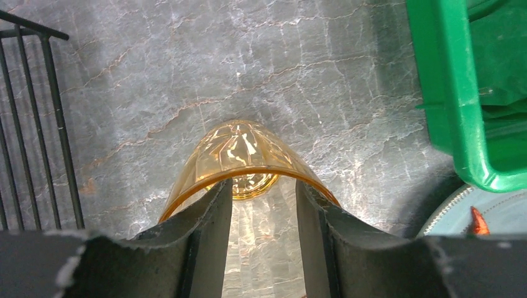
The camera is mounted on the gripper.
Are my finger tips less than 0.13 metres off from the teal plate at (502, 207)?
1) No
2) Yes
1)
